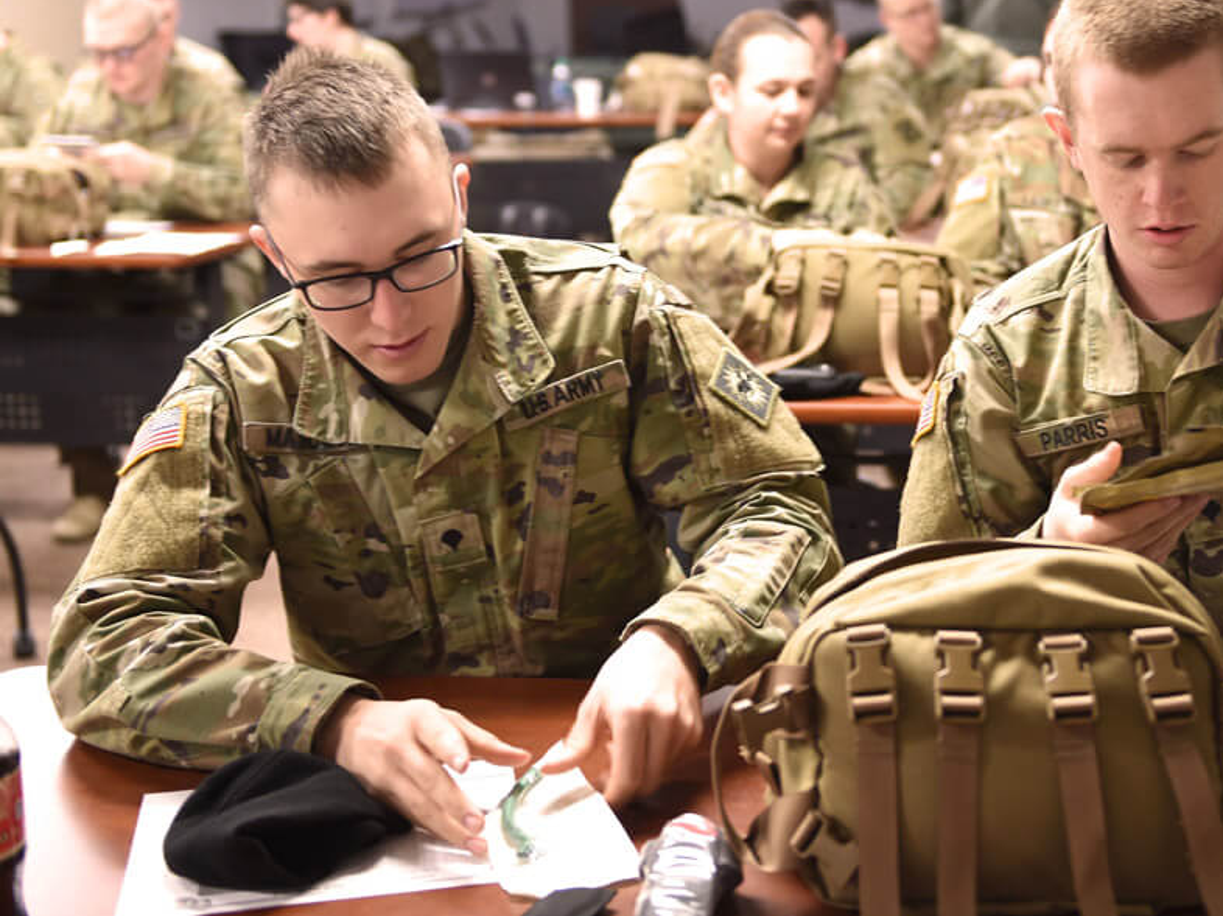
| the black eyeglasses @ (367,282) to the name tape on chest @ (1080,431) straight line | 59 cm |
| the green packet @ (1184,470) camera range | 174 cm |
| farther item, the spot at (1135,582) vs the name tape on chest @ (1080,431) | the name tape on chest @ (1080,431) |
